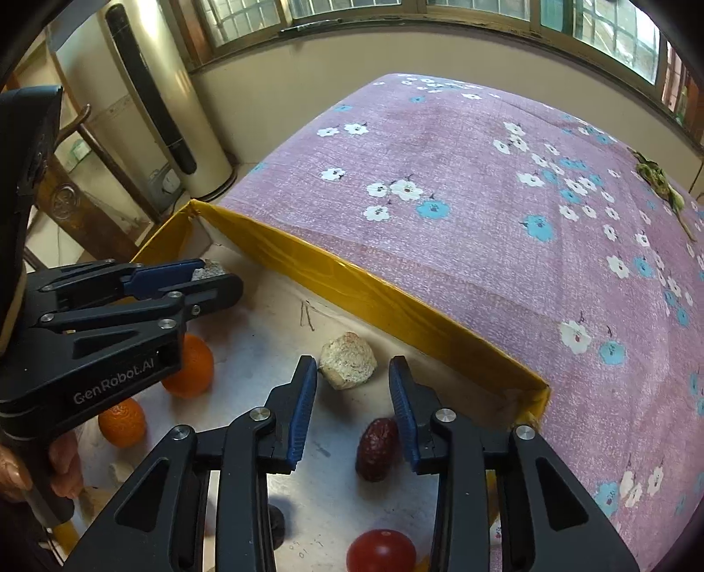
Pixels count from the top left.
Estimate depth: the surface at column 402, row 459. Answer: around 0.107 m
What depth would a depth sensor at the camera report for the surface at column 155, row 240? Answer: around 0.144 m
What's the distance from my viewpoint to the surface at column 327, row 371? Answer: around 0.113 m
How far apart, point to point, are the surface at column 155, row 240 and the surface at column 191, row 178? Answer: around 1.704 m
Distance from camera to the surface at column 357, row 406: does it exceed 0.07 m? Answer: yep
